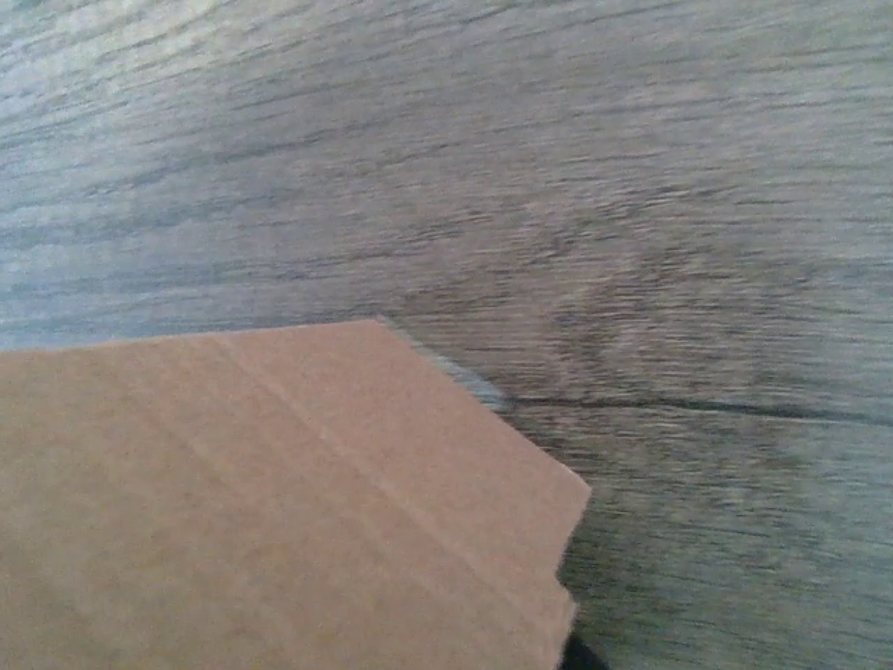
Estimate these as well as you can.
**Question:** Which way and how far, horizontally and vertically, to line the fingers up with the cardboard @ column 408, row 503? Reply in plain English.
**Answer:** Roughly 0.5 cm left and 2.7 cm up.

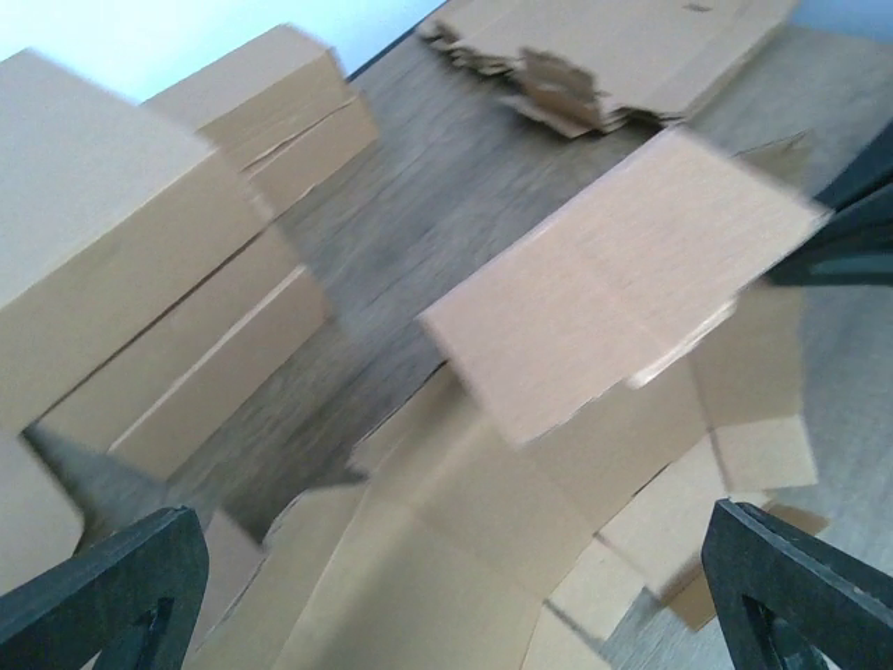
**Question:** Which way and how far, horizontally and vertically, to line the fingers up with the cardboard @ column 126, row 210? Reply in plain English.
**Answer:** Roughly 16.7 cm left and 1.5 cm up.

